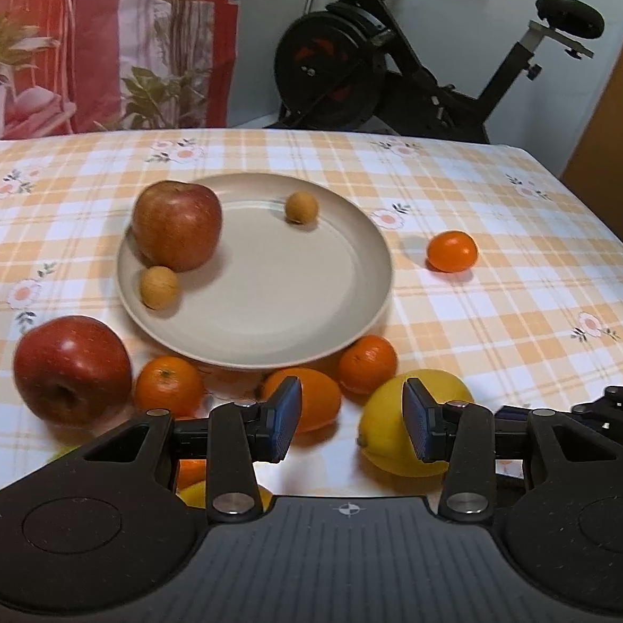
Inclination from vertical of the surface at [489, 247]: 90°
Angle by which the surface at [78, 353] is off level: 28°
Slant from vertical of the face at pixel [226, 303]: 88°
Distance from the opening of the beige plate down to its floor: 21 mm
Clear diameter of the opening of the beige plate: 185 mm
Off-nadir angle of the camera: 41°
